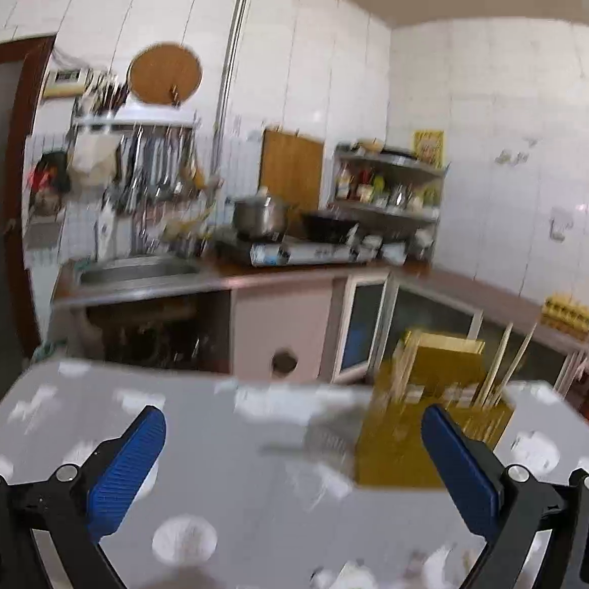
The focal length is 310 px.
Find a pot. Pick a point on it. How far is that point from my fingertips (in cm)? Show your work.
Where the fingertips would meet: pixel (290, 403), depth ≈ 13.1 cm
Pot: pixel (259, 217), depth ≈ 125.0 cm
Ahead = object depth - fingertip depth = 125.0 - 13.1 = 111.9 cm
Right of the fingertips ≈ -13.3 cm
Down from the fingertips ≈ -46.9 cm
Straight-line distance = sqrt(ahead^2 + right^2 + down^2) = sqrt(111.9^2 + (-13.3)^2 + (-46.9)^2) = 122.1 cm
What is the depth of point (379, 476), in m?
0.31
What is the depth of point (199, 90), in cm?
117.7
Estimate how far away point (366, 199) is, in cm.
181.6
